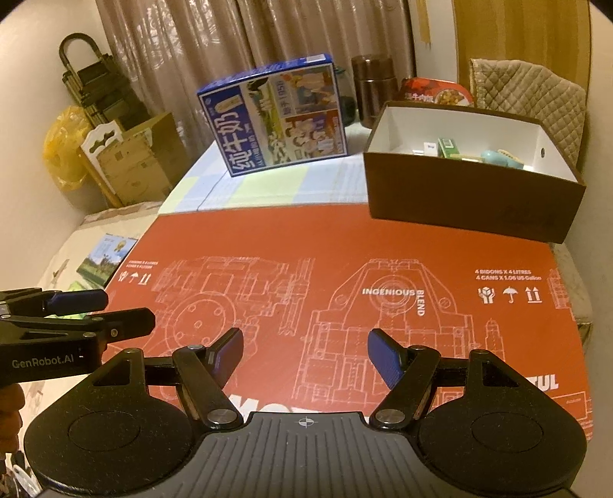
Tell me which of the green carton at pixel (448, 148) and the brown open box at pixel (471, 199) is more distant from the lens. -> The green carton
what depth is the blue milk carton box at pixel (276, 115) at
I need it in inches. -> Around 20.6 inches
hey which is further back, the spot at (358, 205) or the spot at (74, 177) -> The spot at (74, 177)
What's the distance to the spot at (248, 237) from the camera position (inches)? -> Around 19.1 inches
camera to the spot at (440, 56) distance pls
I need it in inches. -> Around 27.8 inches
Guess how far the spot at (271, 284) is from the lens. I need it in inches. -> Around 15.9 inches
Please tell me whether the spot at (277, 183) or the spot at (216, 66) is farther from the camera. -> The spot at (216, 66)
